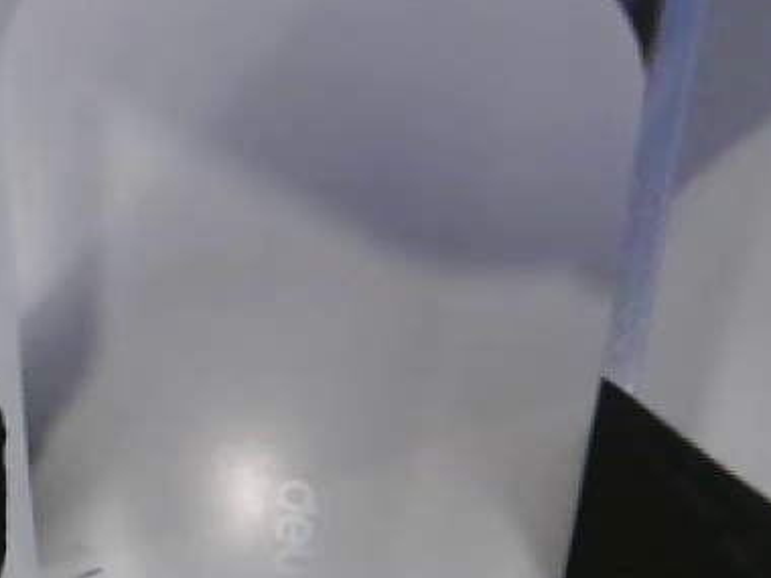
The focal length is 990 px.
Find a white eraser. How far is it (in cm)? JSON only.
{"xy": [317, 313], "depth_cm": 10.3}
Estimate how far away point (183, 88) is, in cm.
9.3
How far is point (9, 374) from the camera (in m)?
0.159
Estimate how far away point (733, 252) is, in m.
0.140
